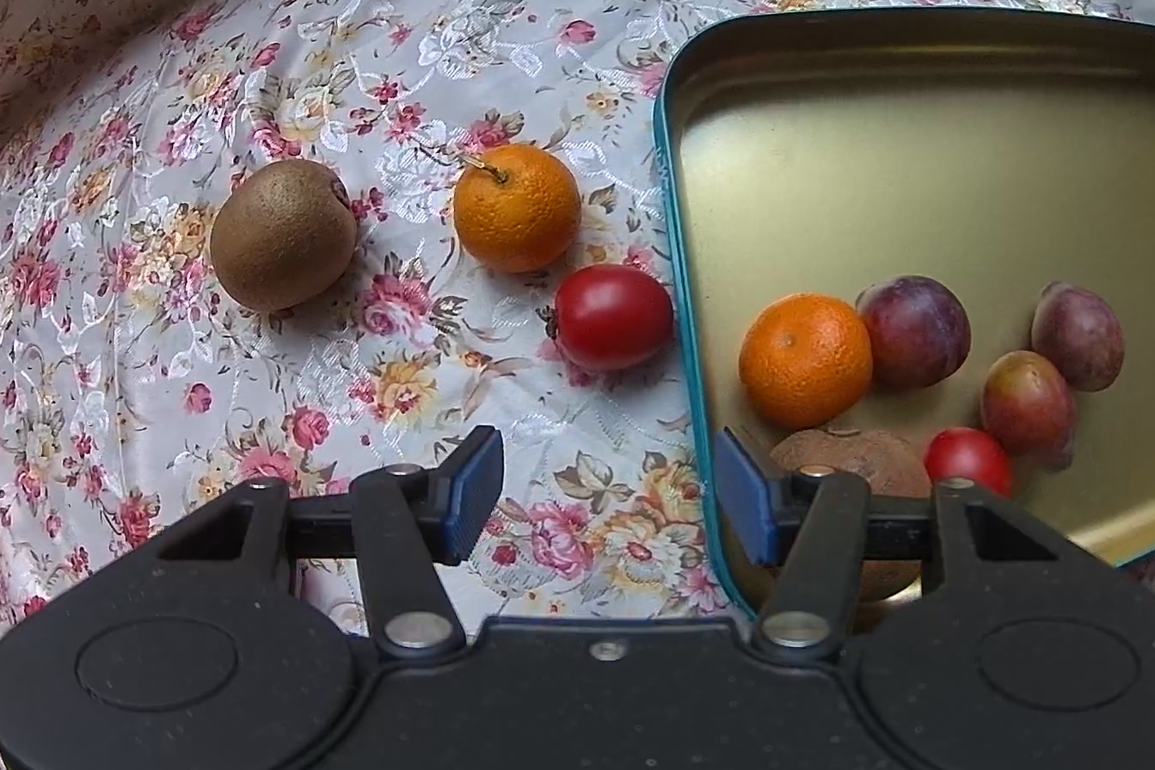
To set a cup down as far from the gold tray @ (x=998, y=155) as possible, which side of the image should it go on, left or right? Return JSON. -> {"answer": "left"}
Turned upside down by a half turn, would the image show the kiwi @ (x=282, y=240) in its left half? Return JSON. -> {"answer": "no"}
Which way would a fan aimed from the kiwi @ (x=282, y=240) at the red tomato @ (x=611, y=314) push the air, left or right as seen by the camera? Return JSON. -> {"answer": "right"}
